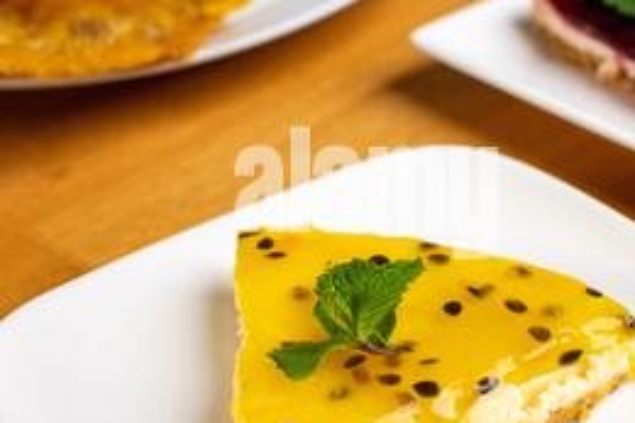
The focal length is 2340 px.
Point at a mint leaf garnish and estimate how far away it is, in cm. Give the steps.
Pixel: (352, 311)
Opposite edges: (284, 370), (421, 260)
Span in the image = √((421 − 284)² + (370 − 260)²) = 176 px
Physical span ≈ 4.7 cm
Depth = focal length × physical span / span in the image = 2340 × 4.7 / 176 = 62.5 cm
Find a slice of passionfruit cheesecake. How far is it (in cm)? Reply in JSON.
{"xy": [394, 382], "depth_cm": 60.2}
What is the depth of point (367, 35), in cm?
87.1
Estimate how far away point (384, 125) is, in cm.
80.3
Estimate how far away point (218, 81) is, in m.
0.841
